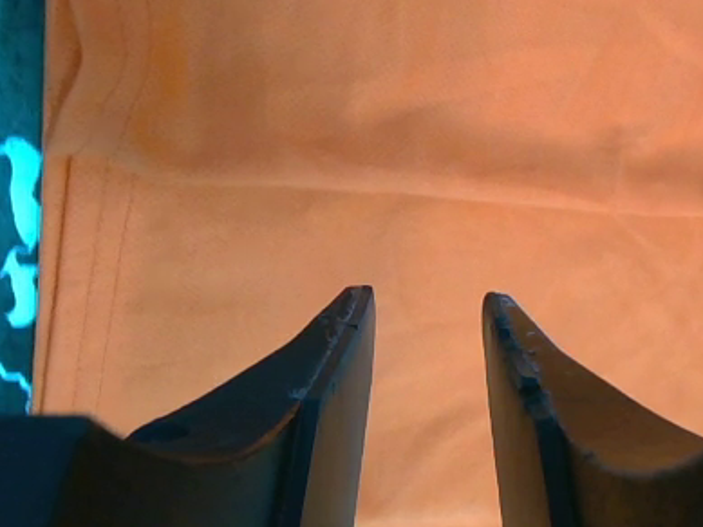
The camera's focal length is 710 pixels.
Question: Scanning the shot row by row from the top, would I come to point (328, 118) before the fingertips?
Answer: yes

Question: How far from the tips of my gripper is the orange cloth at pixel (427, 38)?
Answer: 7.6 cm

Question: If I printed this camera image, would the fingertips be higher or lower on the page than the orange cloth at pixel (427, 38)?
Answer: lower

